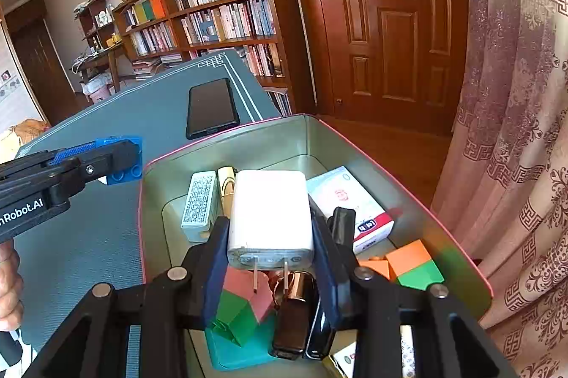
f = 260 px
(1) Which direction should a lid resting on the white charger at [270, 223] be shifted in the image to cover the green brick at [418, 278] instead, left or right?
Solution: right
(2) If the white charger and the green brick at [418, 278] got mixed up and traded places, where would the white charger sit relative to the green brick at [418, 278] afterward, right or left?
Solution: right
